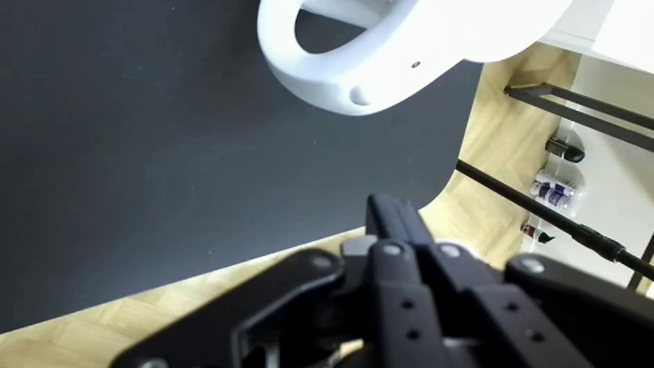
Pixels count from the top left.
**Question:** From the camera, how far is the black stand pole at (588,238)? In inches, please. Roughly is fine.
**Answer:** 37 in

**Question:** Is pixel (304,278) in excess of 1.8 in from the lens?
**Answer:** yes

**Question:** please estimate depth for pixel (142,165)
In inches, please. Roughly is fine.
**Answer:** 14 in

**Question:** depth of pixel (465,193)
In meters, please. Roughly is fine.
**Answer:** 2.16 m

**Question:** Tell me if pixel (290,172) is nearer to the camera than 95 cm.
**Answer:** yes

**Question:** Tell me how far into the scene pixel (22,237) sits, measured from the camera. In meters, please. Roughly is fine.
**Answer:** 0.34 m

